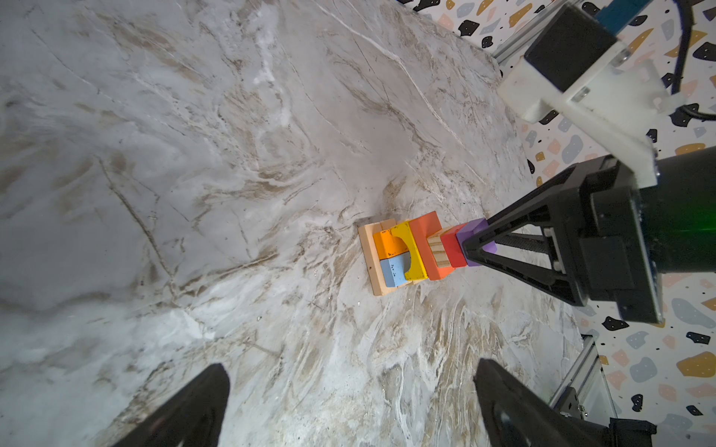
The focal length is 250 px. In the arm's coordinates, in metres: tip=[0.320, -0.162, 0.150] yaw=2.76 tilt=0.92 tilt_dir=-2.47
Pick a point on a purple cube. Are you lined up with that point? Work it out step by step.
Purple cube: pixel (470, 231)
Spot straight below the gripper: (256, 348)
Gap right in the picture ~ 0.132 m
Gap up in the picture ~ 0.083 m
Picture right, in the arm's axes = (cos(yaw), sin(yaw)) = (cos(2.76), sin(2.76)) = (-0.928, 0.372)
Picture up, in the arm's axes = (-sin(yaw), cos(yaw)) = (-0.372, -0.928)
Move = gap right * picture right + gap up * picture up = 0.132 * (-0.928, 0.372) + 0.083 * (-0.372, -0.928) = (-0.153, -0.028) m
New position = tip + move = (0.320, -0.162) + (-0.153, -0.028) = (0.167, -0.190) m
Length of the move = sqrt((-0.153)**2 + (-0.028)**2) = 0.156 m
Lined up (within 0.02 m)? 0.156 >= 0.02, so no
